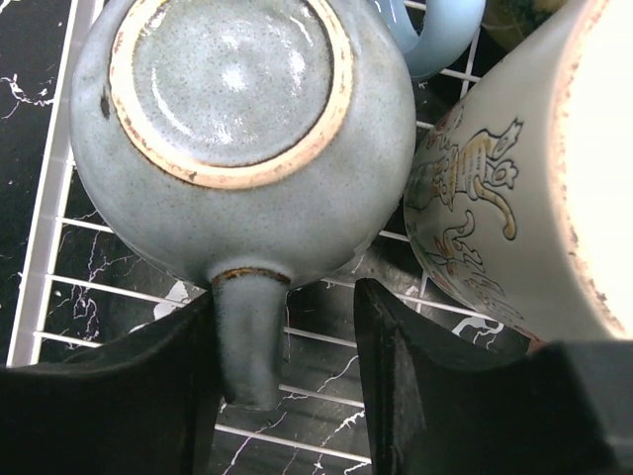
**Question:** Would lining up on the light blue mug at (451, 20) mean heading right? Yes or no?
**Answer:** yes

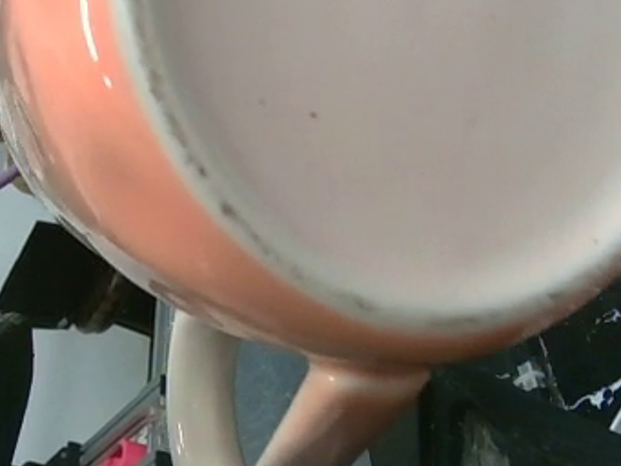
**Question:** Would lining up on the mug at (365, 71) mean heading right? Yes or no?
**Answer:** yes

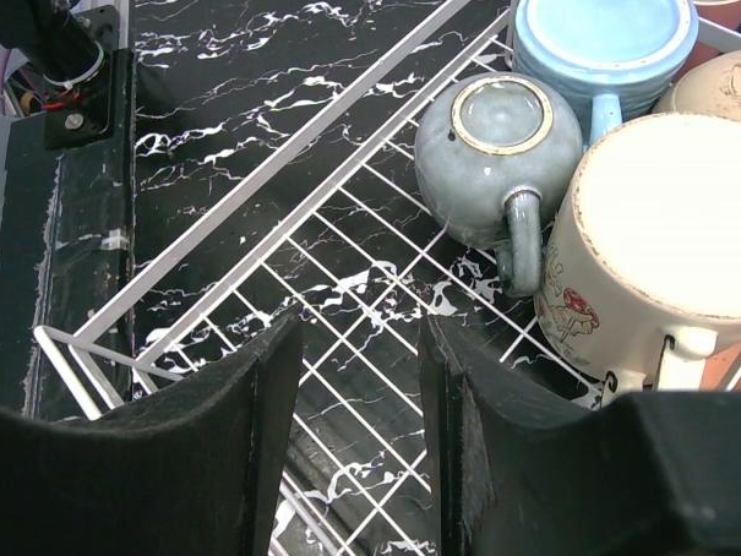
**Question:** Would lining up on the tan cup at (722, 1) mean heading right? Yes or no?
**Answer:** yes

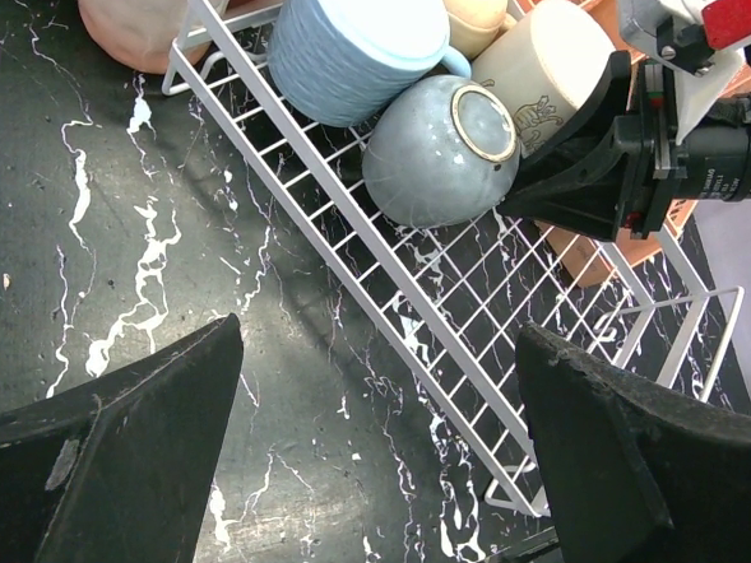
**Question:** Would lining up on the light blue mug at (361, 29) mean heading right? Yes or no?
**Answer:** no

